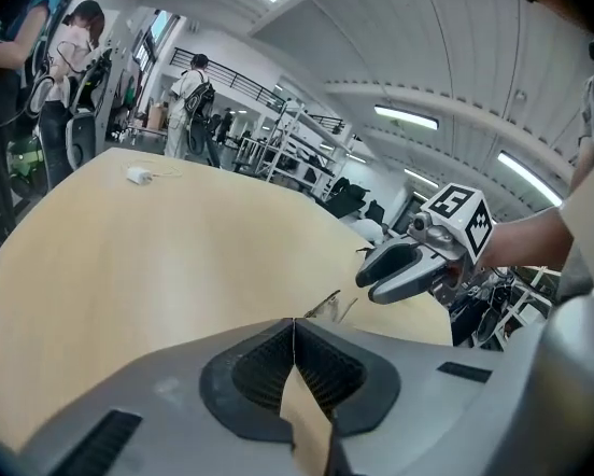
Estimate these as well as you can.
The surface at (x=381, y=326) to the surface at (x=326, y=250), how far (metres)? 0.208
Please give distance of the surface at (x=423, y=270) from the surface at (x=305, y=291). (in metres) 0.155
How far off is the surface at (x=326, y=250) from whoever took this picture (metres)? 0.393
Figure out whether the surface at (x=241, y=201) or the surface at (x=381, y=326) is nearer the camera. surface at (x=381, y=326)
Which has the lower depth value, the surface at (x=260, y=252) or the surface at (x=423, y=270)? surface at (x=423, y=270)
